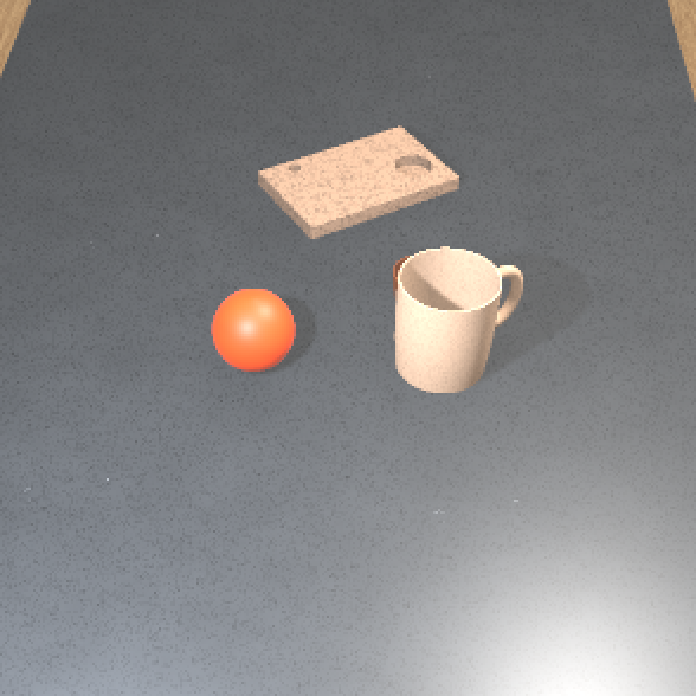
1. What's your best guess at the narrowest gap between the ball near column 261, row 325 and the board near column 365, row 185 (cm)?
14.1 cm.
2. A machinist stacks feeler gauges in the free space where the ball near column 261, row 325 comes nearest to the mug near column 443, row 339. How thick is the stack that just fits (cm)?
8.0 cm.
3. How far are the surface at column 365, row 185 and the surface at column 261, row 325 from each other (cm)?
27.3 cm.
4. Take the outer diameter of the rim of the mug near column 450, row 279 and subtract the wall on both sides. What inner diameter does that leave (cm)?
7.7 cm.
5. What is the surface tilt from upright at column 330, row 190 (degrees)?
90°.
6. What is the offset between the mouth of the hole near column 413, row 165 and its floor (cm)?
1.1 cm.
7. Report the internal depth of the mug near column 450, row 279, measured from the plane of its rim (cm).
8.3 cm.
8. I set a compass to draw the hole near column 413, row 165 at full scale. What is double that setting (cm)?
3.6 cm.
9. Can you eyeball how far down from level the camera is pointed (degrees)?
41°.
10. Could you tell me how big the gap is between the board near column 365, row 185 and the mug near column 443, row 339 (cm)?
15.8 cm.
